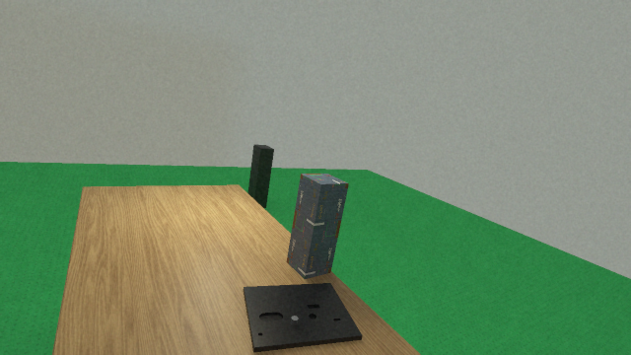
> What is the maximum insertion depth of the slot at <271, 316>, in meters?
0.006 m
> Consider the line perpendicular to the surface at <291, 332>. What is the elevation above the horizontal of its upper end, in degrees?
90 deg
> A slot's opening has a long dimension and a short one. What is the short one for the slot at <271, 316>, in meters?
0.022 m
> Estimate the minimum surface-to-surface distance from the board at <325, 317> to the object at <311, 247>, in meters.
0.030 m
